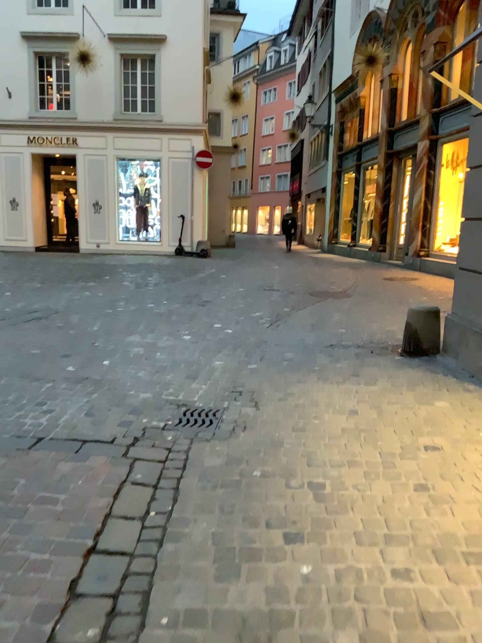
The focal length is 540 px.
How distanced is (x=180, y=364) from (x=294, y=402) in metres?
1.19

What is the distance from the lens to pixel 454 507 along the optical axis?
226cm

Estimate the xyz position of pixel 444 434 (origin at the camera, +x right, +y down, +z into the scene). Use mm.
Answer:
(1124, 660, 2945)

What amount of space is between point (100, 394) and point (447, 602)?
8.22 feet

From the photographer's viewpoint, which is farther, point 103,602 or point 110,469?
point 110,469

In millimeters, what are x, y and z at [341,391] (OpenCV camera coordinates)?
(700, 534, 3695)

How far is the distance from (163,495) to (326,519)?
2.39 feet

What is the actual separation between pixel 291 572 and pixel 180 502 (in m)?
0.64

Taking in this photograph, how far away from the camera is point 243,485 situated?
2.48 m

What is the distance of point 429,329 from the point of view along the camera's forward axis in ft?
15.2

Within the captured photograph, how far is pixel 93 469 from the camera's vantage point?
8.48ft

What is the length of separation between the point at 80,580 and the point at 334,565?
884 millimetres

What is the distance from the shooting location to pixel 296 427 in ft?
10.2

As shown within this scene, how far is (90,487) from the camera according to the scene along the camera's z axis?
243 cm

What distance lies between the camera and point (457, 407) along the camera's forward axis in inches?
132

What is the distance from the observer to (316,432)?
9.98ft

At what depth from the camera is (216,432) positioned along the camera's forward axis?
308 cm

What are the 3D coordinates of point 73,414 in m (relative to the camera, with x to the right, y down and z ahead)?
(-1.01, 0.61, 3.25)

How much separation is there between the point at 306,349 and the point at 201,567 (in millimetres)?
3019
